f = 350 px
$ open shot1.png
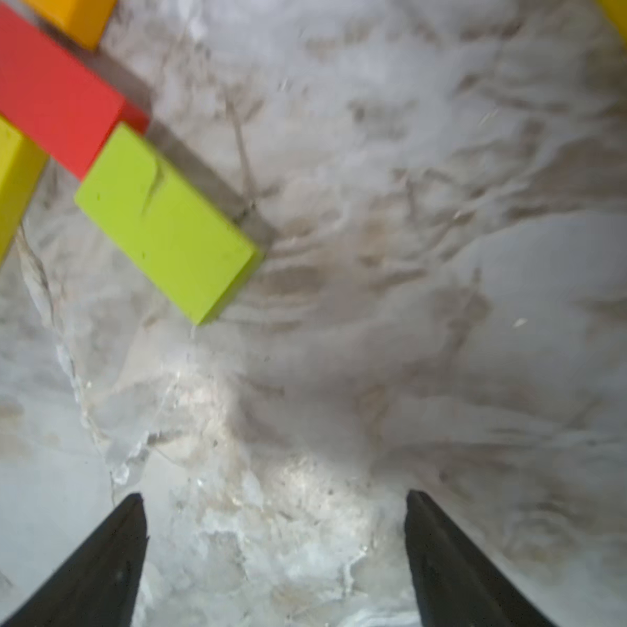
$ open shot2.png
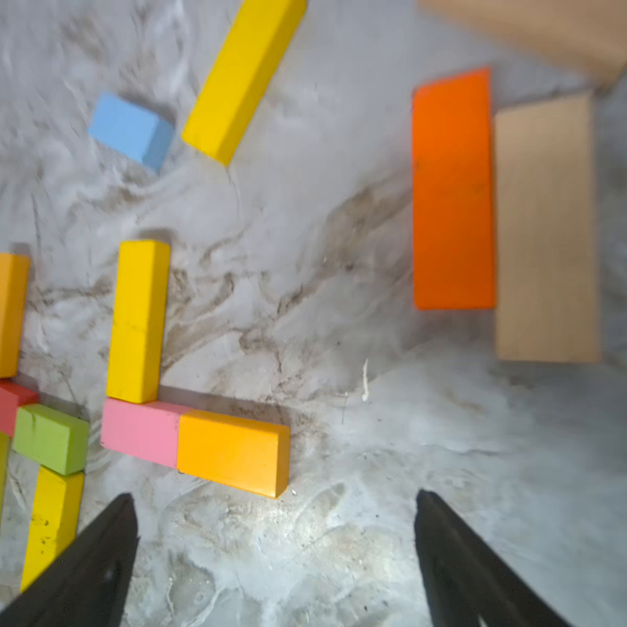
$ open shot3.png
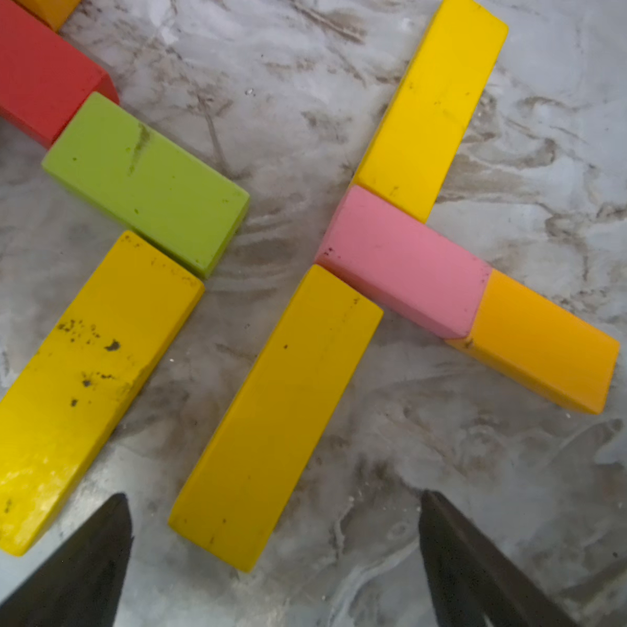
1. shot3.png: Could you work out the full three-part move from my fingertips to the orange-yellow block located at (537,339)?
Right: 9.6 centimetres; up: 2.1 centimetres; forward: 5.1 centimetres.
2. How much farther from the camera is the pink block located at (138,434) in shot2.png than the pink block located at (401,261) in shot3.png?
7.8 centimetres.
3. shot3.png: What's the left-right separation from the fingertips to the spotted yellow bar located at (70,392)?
Left: 6.2 centimetres.
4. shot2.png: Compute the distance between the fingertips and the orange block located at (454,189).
12.7 centimetres.
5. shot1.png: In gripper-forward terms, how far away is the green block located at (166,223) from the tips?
5.0 centimetres.
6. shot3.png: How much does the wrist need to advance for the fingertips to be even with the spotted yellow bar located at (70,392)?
2.1 centimetres.
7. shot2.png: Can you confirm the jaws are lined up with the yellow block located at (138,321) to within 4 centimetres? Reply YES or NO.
NO.
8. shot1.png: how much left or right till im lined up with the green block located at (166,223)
Left: 3.7 centimetres.
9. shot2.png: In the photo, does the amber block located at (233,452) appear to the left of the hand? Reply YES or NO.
YES.
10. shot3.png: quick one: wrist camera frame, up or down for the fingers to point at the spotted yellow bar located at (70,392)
Up.
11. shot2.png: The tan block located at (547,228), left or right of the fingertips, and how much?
Right: 9.7 centimetres.
